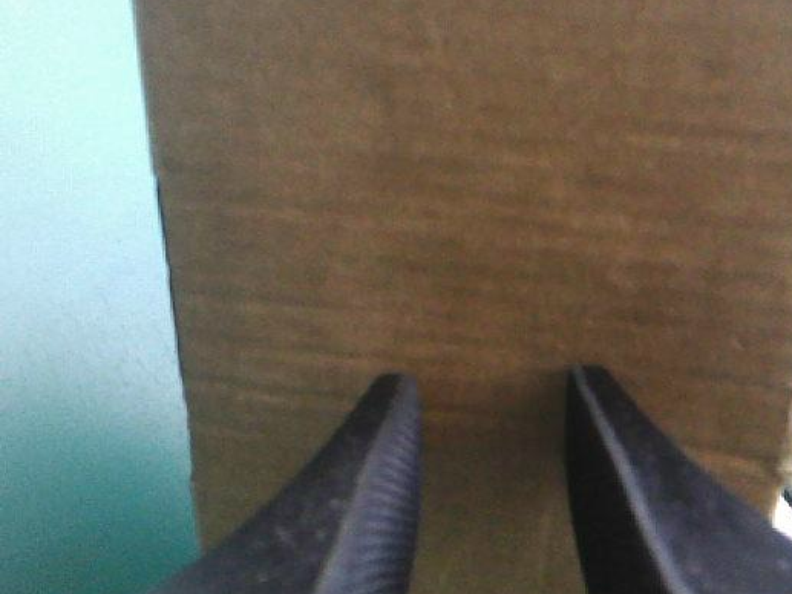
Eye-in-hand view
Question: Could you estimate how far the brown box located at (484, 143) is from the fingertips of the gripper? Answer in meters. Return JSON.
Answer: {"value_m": 0.045}

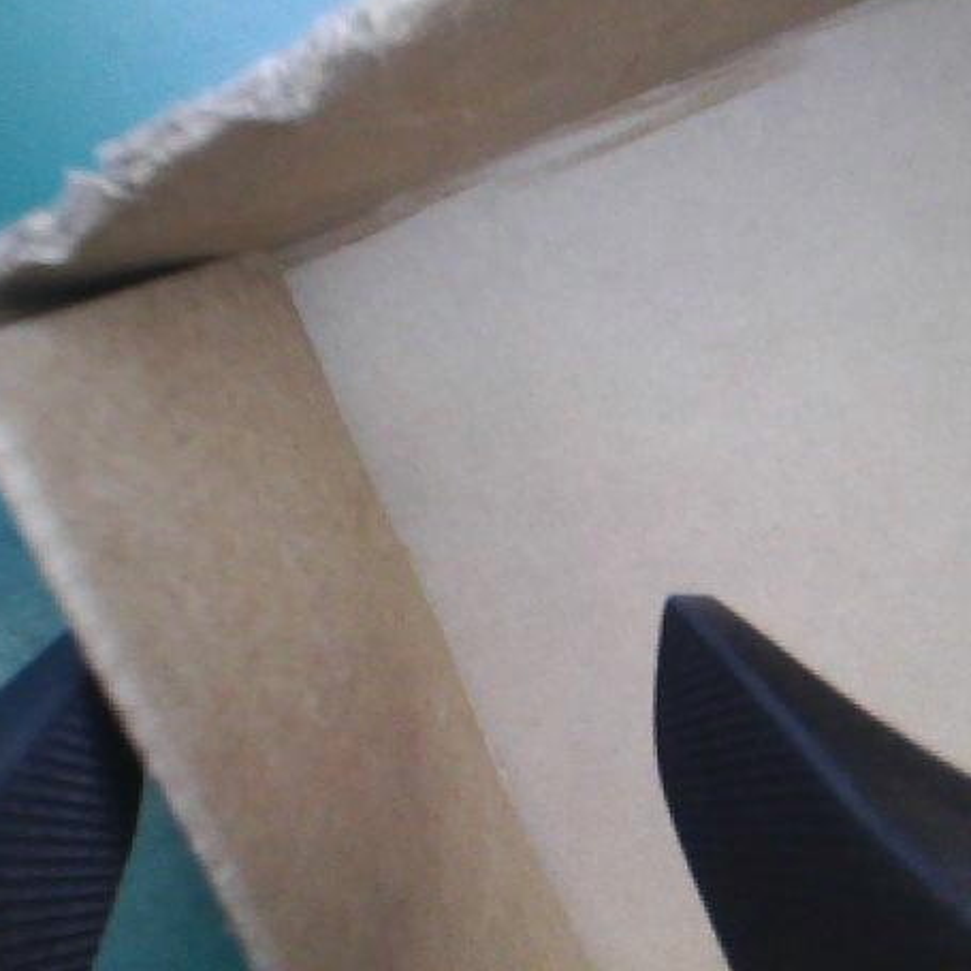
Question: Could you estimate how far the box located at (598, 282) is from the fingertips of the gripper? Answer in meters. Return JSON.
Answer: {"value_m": 0.097}

